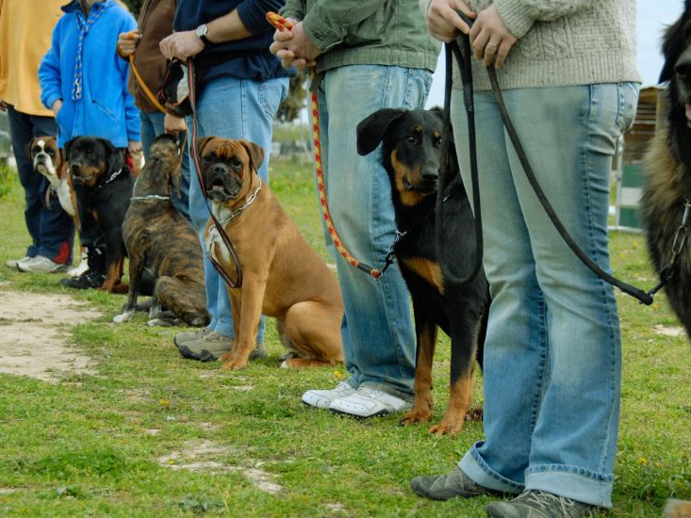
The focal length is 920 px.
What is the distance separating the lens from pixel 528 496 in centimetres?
270

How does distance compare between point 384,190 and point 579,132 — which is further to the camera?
point 384,190

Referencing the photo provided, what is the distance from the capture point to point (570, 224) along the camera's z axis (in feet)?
8.83

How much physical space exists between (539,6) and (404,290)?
2.00 m

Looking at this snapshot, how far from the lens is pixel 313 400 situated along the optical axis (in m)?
4.35

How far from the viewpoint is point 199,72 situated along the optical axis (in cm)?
535

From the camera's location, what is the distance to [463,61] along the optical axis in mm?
2791

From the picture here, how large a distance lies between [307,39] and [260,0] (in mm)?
1119

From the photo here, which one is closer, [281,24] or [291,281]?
[281,24]

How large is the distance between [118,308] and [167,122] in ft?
6.32

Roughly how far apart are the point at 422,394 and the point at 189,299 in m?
3.23

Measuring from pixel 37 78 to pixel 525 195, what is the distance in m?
8.15

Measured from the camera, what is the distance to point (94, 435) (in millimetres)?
3726

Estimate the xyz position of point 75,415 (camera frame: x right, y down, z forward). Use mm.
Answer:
(-1184, 690, 4068)

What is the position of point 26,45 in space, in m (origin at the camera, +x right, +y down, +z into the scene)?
(-3.35, -2.25, 9.74)

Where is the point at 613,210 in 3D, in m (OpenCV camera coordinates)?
(5.06, -0.92, 17.25)

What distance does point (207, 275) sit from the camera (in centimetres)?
622

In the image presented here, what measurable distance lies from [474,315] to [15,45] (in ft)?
24.6

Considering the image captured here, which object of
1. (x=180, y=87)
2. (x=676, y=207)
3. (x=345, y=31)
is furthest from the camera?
(x=180, y=87)

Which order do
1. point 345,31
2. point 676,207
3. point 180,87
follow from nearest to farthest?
point 676,207
point 345,31
point 180,87

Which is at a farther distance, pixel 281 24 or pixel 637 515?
pixel 281 24

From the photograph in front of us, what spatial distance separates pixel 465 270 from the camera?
13.1 feet

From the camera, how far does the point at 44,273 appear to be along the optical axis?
9527mm
